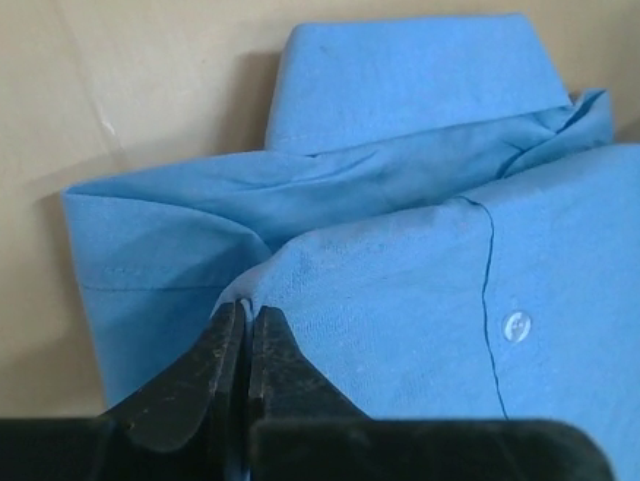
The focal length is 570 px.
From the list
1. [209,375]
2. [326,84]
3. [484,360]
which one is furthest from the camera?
[484,360]

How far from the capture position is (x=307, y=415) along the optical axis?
0.251 feet

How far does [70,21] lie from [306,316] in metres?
0.115

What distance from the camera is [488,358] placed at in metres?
0.222

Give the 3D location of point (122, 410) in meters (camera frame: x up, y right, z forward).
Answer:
(-0.024, -0.028, 0.078)

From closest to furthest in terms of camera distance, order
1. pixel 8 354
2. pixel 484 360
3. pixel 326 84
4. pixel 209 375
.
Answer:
pixel 209 375, pixel 8 354, pixel 326 84, pixel 484 360

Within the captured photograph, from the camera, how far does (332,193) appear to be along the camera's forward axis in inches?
7.96

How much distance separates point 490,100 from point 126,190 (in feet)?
0.487

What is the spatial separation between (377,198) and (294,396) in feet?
0.450

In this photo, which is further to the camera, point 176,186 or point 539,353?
point 539,353

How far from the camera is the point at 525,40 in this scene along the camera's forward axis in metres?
0.247

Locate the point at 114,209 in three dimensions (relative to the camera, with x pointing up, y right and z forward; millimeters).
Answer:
(9, -60, 164)

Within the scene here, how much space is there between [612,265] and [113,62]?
8.69 inches

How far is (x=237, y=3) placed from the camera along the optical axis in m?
0.200

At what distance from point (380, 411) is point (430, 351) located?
0.095 feet

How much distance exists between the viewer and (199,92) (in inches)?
7.63

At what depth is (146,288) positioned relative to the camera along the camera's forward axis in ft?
0.557

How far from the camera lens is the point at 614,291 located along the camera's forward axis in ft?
0.862

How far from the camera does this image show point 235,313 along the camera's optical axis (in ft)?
0.435

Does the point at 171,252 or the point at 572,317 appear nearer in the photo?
the point at 171,252

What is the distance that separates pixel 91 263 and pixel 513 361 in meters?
0.163

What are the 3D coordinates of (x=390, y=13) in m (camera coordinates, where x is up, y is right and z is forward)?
(0.092, 0.028, 0.238)

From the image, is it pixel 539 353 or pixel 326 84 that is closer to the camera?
pixel 326 84
